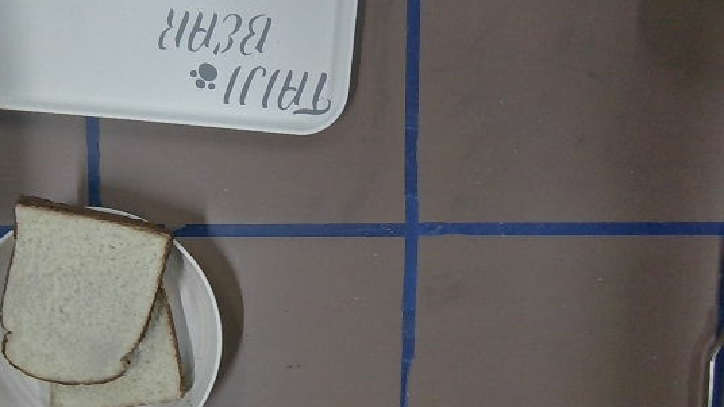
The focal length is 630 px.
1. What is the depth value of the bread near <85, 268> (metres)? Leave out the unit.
0.441
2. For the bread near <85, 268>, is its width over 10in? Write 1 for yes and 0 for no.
0
